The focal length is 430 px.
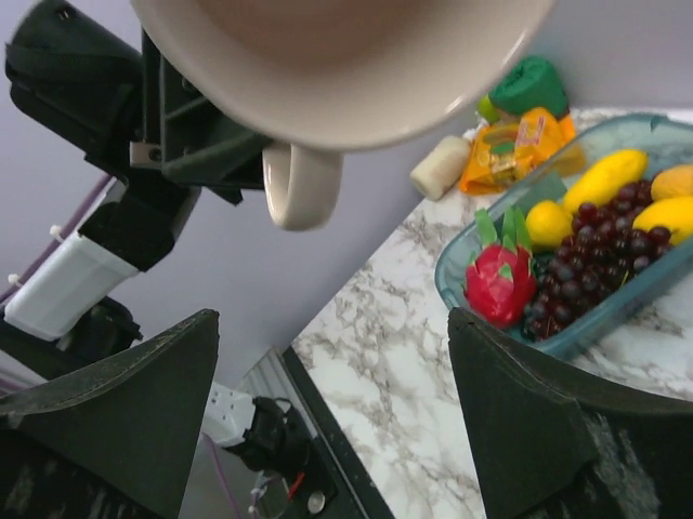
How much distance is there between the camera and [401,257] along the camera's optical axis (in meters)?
0.843

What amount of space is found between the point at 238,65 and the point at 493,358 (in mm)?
86

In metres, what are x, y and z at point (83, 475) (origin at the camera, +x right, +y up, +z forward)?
(-0.047, -0.038, 0.074)

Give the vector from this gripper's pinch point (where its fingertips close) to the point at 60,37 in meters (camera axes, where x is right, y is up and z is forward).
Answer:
(-0.146, 0.138, 0.072)

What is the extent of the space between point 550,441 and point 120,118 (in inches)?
10.57

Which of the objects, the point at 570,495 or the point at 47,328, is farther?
the point at 47,328

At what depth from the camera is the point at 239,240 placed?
2.671ft

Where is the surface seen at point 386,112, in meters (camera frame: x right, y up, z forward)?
(0.008, 0.034, 0.097)

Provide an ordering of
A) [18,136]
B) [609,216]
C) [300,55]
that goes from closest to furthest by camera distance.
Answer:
1. [300,55]
2. [609,216]
3. [18,136]

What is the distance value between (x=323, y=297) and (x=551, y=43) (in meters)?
0.643

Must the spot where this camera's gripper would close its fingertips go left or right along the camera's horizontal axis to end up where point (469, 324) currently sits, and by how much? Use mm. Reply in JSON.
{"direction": "right", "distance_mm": 40}

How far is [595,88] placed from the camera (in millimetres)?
725

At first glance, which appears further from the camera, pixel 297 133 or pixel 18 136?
pixel 18 136

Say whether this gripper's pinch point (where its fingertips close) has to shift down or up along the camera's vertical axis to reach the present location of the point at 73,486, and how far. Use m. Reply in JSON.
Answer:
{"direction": "down", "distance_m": 0.018}

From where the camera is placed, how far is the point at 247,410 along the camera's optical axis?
59.2cm

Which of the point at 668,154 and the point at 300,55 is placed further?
the point at 668,154

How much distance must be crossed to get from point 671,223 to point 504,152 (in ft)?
1.052

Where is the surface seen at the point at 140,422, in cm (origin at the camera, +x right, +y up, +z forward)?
(-4.6, -3.5, 9.3)

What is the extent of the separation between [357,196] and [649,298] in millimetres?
553

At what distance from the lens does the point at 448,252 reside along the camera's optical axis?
0.639m

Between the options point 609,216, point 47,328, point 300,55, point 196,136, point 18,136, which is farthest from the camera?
point 18,136

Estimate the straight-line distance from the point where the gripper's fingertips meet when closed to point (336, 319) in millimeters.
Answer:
710

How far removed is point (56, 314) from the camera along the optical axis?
38.7cm

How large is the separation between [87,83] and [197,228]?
0.559 meters

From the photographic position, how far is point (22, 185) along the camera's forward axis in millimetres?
651

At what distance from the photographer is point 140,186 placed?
0.281 metres

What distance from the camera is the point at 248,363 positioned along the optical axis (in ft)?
2.991
